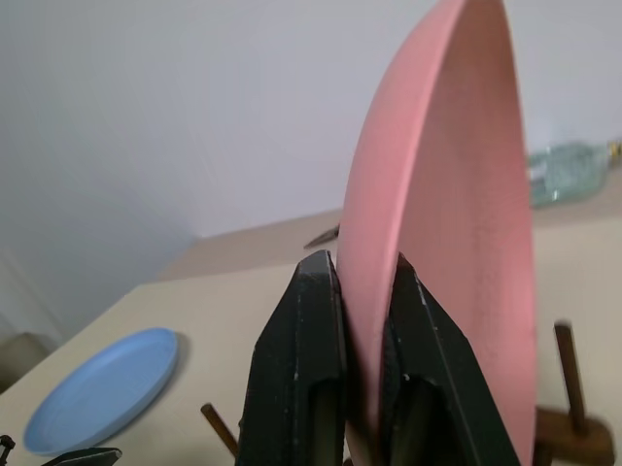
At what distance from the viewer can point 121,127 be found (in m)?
0.865

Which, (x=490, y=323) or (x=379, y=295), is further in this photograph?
(x=490, y=323)

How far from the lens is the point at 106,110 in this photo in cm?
85.7

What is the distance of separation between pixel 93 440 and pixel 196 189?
57.4cm

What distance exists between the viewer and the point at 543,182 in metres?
0.496

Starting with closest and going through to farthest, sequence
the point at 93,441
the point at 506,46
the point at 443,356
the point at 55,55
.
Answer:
the point at 443,356 → the point at 506,46 → the point at 93,441 → the point at 55,55

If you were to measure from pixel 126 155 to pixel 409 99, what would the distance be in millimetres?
949

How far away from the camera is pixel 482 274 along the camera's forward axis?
19.4 cm

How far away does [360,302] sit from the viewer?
67 mm

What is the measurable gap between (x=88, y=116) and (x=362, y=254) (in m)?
0.996

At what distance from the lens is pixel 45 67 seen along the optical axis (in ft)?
2.807

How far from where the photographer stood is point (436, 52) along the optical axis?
0.069 meters

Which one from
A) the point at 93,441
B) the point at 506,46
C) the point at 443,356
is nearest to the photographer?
the point at 443,356

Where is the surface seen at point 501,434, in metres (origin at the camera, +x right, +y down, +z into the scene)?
(0.028, 0.029, 0.055)

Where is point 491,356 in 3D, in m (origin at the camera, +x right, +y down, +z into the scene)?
(0.088, 0.059, 0.182)

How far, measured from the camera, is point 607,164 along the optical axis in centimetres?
47.0

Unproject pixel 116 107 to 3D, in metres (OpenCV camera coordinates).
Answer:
(-0.423, -0.281, 0.847)

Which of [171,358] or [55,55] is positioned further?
[55,55]

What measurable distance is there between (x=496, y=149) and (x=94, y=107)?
918 mm

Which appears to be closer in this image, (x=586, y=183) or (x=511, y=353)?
(x=511, y=353)

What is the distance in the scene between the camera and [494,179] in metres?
0.193

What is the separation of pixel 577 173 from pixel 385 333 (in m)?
0.536

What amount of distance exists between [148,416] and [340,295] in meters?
0.444
